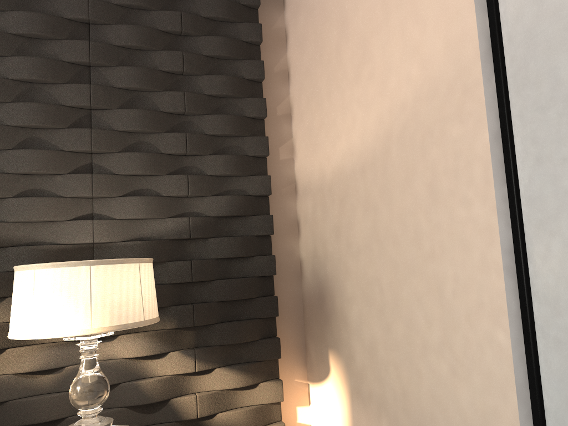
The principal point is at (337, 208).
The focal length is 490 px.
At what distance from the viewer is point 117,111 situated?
7.19 ft

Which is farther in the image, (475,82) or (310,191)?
(310,191)

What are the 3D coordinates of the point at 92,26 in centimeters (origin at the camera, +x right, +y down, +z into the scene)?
(-111, -82, 222)

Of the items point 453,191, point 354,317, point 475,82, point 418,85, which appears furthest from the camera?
point 354,317

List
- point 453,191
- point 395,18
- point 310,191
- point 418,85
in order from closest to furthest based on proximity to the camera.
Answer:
point 453,191 < point 418,85 < point 395,18 < point 310,191

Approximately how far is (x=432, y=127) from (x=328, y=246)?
91 centimetres

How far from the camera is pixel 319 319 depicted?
91.2 inches

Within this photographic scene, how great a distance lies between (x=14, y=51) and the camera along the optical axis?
2.05 m

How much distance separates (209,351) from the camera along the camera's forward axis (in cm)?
222

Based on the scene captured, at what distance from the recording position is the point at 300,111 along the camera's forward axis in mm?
2489

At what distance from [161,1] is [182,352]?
5.41 ft

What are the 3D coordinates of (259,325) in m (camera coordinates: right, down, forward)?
(-0.37, 0.57, 2.34)

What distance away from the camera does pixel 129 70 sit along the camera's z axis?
87.3 inches

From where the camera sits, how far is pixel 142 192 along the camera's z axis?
221cm

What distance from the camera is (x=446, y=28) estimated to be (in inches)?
54.5

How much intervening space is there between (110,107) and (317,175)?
3.19 ft

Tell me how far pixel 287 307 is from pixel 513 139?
1.59 metres

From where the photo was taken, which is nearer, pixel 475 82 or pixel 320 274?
pixel 475 82

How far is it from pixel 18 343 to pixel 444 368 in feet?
5.44

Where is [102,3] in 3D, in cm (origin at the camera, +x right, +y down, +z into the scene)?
(-107, -93, 221)

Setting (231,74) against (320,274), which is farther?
(231,74)

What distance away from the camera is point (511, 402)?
119 centimetres

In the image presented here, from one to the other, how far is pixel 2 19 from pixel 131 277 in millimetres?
1330
